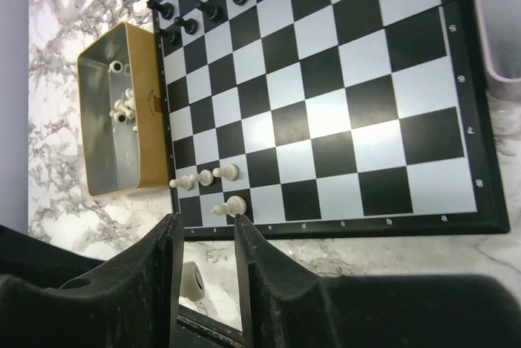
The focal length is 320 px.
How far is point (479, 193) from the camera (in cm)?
18.6
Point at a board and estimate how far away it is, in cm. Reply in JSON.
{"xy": [325, 96], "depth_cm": 24.4}
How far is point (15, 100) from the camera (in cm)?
69.2
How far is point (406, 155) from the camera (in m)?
0.210
